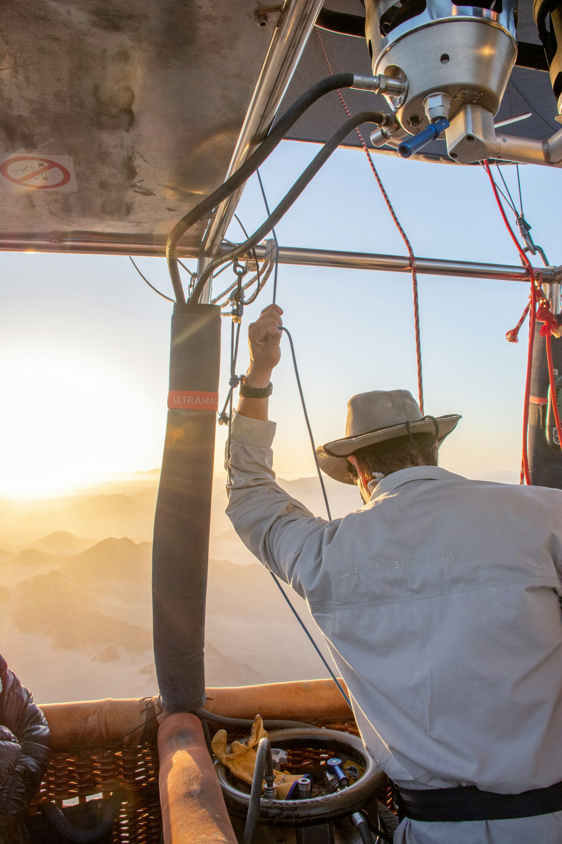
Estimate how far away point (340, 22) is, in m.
0.922
